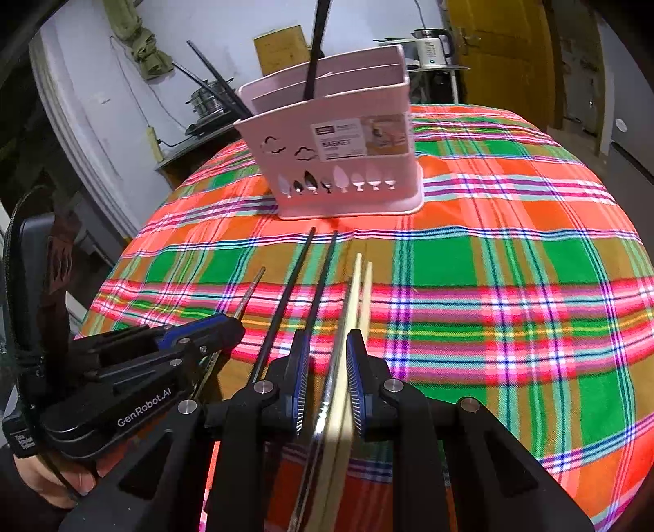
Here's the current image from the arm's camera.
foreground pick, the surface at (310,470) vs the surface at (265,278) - the surface at (310,470)
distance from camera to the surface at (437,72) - 104.9 cm
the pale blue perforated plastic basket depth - no pale blue perforated plastic basket in this image
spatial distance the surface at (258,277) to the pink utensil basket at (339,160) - 11.6 cm
